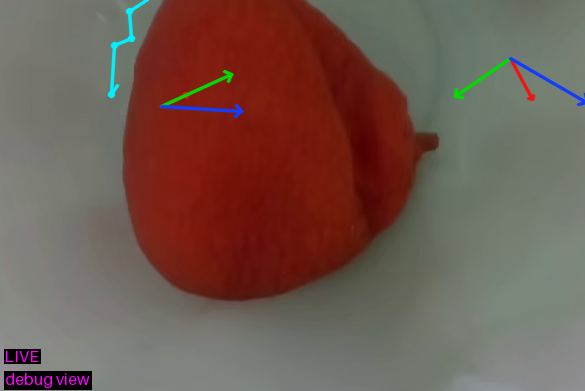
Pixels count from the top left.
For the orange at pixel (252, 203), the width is 3.0 inches.
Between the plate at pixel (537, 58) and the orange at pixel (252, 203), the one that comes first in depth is the orange.
